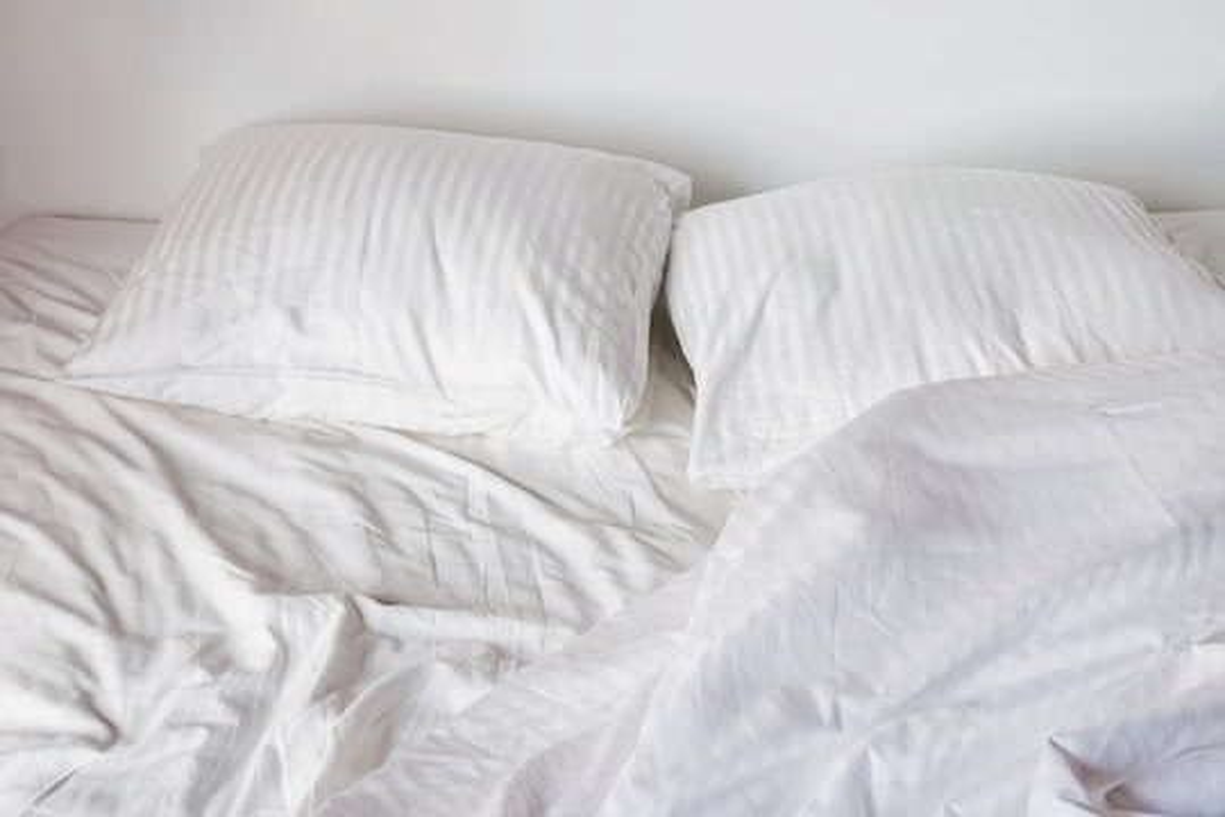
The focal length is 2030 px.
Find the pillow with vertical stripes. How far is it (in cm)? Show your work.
Location: (400, 284)
Edges: (105, 312), (659, 275)
Size in the image = sqrt((659 - 105)^2 + (312 - 275)^2) = 555 px
Physical size ≈ 65.0 cm
Depth = focal length * physical size / size in the image = 2030 * 65.0 / 555 = 237.7 cm
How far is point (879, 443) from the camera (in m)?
2.070
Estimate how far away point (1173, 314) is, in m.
2.349
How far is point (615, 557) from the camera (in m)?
2.193
